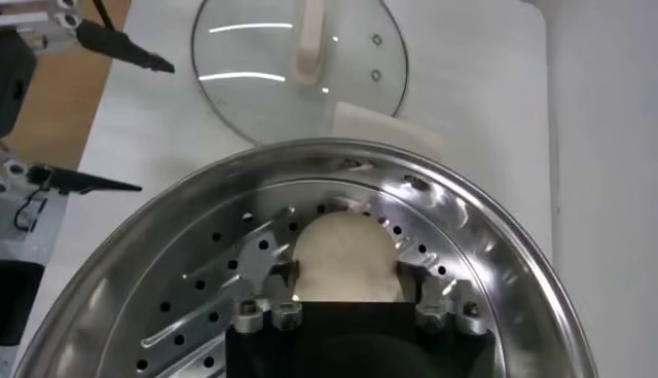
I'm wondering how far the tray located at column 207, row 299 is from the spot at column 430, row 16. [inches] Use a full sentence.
As the crow flies, the spot at column 430, row 16 to the tray located at column 207, row 299 is 19.6 in.
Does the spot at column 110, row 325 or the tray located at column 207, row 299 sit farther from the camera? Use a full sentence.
Of the pair the spot at column 110, row 325 and the tray located at column 207, row 299, the one farther out is the tray located at column 207, row 299.
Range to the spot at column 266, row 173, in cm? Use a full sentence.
Measured from the camera, the spot at column 266, row 173 is 23.9 cm away.
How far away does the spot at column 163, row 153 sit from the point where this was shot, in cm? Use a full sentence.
The spot at column 163, row 153 appears at a camera distance of 39.6 cm.
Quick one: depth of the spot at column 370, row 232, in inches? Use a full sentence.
From where the picture was taken, the spot at column 370, row 232 is about 9.7 in away.
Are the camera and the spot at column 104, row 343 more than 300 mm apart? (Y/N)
N
